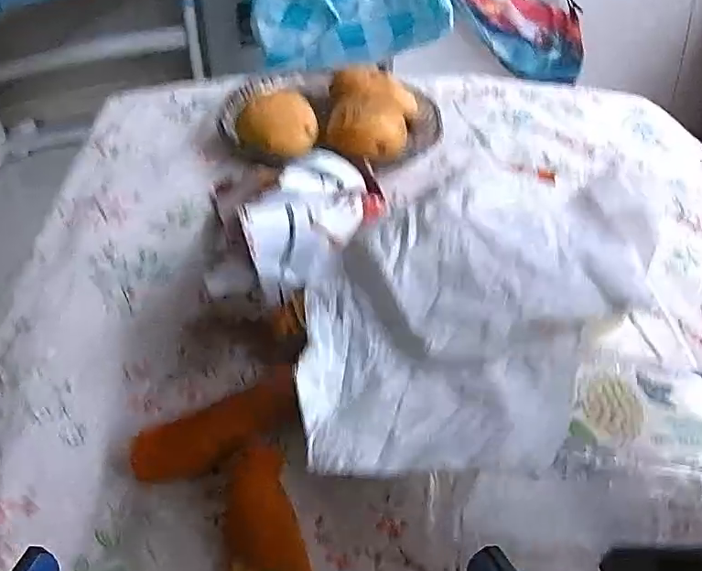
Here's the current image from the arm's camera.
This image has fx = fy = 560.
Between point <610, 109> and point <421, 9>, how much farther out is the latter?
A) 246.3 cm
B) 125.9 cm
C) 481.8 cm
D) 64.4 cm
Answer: D
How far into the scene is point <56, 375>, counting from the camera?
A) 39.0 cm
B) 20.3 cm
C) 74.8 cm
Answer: B
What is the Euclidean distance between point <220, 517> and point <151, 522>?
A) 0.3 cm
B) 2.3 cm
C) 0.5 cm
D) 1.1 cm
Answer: B
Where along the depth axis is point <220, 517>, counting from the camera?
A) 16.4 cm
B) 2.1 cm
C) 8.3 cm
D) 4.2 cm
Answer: A
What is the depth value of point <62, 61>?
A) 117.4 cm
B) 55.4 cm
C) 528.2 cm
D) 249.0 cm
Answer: A
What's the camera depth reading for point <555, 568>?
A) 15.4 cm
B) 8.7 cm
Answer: A
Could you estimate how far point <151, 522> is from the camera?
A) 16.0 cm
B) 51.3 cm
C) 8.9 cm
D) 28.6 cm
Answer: A
